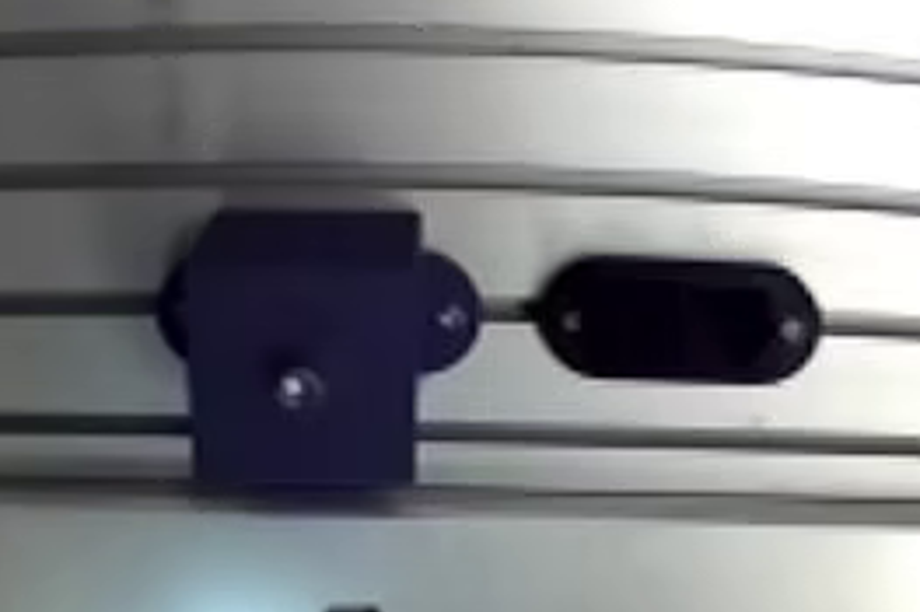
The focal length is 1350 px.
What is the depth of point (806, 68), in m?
0.458
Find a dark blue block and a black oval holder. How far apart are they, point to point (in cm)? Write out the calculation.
Dark blue block: pixel (299, 354), depth ≈ 42.8 cm
Black oval holder: pixel (680, 319), depth ≈ 48.1 cm
Gap across the image ≈ 13.2 cm
Depth gap = 48.1 - 42.8 = 5.3 cm
Distance = sqrt(gap across the image^2 + depth gap^2) = sqrt(13.2^2 + 5.3^2) = 14.2 cm
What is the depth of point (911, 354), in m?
0.504
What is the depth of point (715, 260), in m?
0.485
